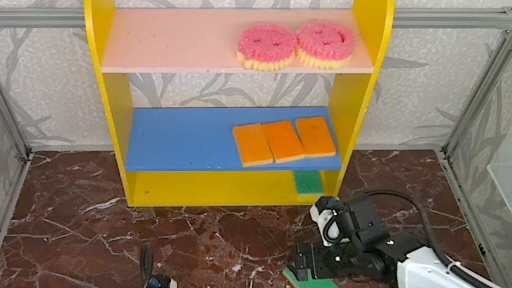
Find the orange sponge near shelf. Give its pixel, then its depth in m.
(316, 139), 1.039 m
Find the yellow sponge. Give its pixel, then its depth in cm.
(253, 146), 104.2 cm
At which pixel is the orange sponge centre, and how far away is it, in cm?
(283, 141), 103.8 cm
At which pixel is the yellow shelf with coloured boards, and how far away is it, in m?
(171, 157), 1.018 m
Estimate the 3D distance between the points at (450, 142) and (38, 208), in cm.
111.3
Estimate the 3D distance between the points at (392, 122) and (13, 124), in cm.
102.0
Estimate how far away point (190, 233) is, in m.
1.063
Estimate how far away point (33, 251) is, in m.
1.037
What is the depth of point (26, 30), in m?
1.004
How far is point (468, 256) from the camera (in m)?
1.029
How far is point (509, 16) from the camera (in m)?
0.958
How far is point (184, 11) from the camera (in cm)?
96.5
